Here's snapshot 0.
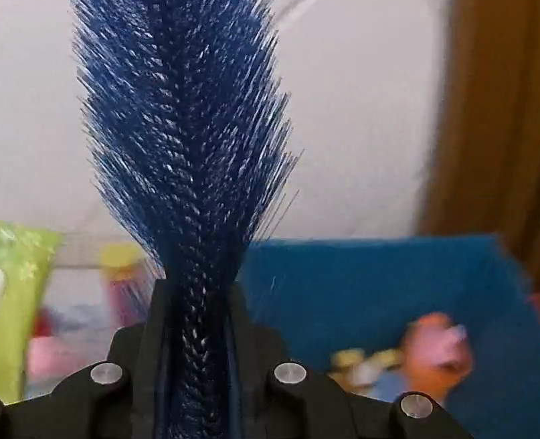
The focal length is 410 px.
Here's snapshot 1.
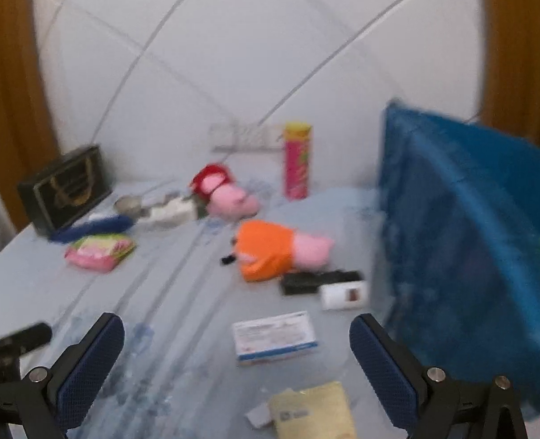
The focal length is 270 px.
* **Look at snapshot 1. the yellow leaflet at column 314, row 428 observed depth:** 267 millimetres
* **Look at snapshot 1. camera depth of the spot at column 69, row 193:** 635 millimetres
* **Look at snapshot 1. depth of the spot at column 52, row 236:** 597 millimetres
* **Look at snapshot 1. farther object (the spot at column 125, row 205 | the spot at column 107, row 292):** the spot at column 125, row 205
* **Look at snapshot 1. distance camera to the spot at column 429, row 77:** 630 millimetres
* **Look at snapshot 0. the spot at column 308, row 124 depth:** 718 millimetres
